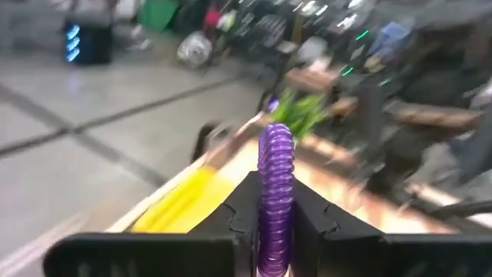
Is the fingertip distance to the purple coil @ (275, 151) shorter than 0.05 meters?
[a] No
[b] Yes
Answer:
[b]
